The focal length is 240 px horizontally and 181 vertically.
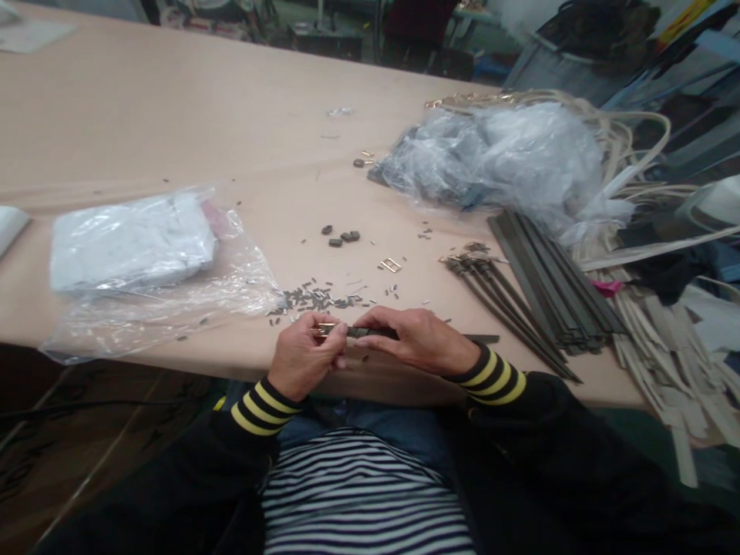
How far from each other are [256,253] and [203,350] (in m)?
0.178

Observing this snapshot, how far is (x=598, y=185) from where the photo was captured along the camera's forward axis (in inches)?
17.05

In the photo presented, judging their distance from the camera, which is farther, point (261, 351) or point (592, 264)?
point (592, 264)

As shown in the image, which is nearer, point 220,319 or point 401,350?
point 401,350

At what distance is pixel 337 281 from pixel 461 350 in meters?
0.196

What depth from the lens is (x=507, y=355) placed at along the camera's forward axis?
33.4 centimetres

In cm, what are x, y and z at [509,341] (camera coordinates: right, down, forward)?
(18.4, 11.3, 34.2)

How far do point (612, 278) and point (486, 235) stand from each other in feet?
0.631

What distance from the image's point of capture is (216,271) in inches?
12.37

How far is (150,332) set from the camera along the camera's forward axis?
0.259m

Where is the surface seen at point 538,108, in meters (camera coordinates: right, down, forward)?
(0.342, -0.461, 0.546)

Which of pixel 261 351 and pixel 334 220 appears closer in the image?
pixel 261 351

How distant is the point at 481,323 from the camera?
0.346m

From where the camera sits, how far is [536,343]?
341 millimetres

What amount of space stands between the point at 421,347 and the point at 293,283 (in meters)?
0.199

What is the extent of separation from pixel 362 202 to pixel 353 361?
13.97 inches

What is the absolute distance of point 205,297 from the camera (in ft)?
0.931

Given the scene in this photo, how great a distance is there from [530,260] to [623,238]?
0.439 ft

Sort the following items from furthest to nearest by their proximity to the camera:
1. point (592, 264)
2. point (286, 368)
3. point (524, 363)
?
point (592, 264) > point (524, 363) > point (286, 368)

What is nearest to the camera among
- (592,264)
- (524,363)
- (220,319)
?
(220,319)

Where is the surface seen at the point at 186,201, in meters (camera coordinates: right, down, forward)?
(-0.250, -0.137, 0.314)

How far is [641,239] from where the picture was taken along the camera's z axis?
40.6cm

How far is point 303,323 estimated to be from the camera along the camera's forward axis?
0.238 metres
